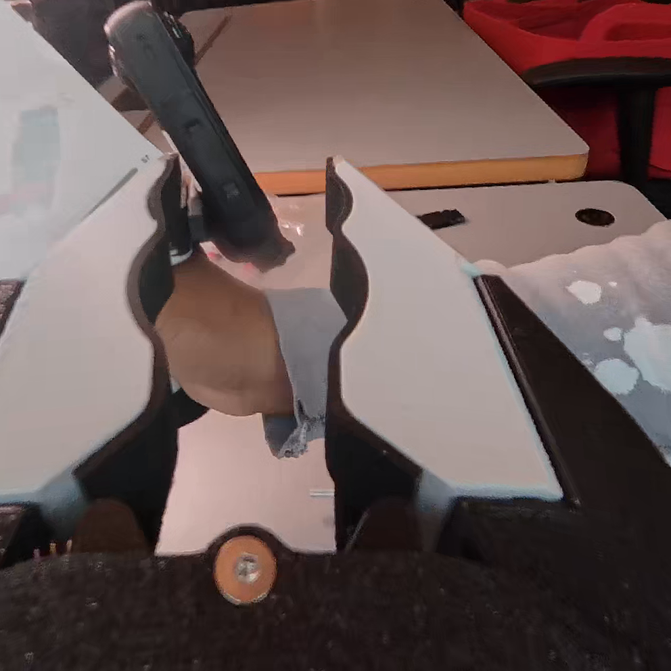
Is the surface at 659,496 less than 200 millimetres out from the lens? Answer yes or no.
Yes
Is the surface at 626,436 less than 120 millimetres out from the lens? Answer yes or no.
Yes
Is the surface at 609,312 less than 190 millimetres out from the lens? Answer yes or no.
No
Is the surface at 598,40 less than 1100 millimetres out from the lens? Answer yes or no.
Yes
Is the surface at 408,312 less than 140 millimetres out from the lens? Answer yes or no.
Yes
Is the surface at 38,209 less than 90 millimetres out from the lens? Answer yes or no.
No
